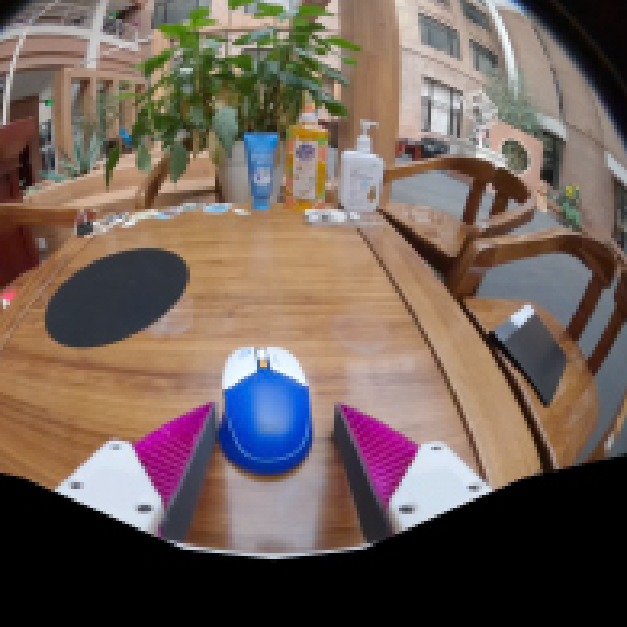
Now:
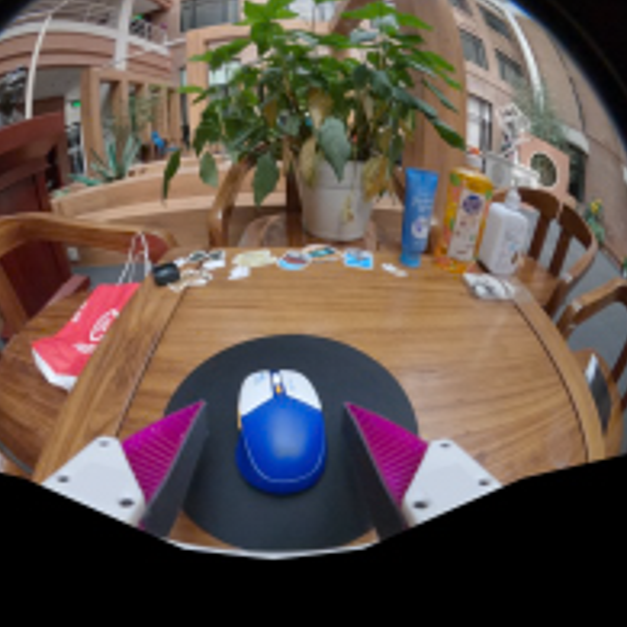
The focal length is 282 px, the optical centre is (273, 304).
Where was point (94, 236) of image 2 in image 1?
[52, 217]
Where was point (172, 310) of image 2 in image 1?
[80, 249]
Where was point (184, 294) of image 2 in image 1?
[91, 240]
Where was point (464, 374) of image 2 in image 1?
[249, 265]
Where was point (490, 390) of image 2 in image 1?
[270, 275]
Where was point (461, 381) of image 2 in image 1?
[243, 268]
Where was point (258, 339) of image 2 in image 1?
[119, 253]
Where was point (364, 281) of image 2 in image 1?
[211, 220]
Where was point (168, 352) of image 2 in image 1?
[71, 265]
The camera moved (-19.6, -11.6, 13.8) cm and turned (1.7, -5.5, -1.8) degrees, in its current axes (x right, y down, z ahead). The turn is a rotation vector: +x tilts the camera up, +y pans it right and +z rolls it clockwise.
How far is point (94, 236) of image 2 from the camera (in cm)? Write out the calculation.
Same point in image 1: (52, 217)
Lens distortion: too large to triangulate
Depth by eye: about 60.3 cm
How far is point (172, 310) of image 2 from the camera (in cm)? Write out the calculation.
Same point in image 1: (80, 249)
Lens distortion: too large to triangulate
Depth by eye: about 34.2 cm
